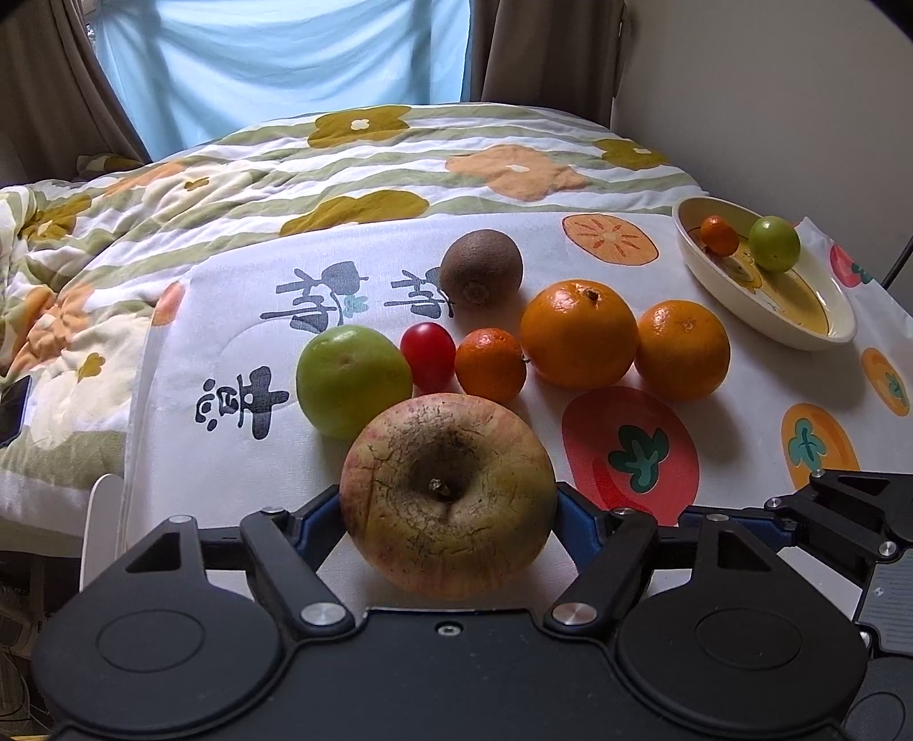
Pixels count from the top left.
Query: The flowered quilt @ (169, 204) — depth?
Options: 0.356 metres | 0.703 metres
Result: 0.703 metres
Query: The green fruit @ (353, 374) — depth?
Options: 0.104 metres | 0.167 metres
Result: 0.167 metres
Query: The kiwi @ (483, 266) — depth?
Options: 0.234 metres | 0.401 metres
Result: 0.234 metres
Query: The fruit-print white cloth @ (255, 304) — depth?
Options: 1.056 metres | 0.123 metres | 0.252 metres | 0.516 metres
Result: 0.252 metres
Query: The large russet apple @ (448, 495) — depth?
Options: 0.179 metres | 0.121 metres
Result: 0.121 metres
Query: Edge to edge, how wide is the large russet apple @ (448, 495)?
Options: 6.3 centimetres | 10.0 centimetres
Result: 6.3 centimetres
